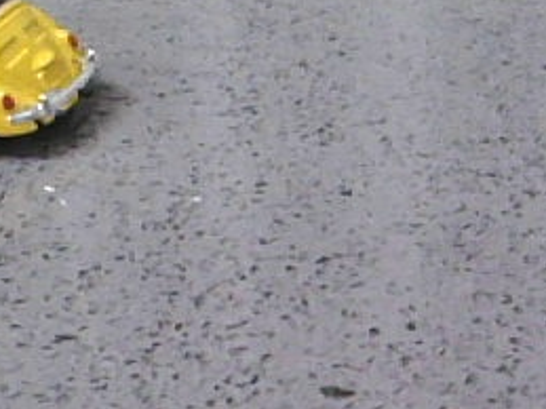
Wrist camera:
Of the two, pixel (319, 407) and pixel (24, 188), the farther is pixel (24, 188).
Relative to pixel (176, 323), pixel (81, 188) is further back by 1.7 inches.
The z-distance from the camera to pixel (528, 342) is 7.7 inches.
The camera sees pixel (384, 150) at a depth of 10.1 inches.
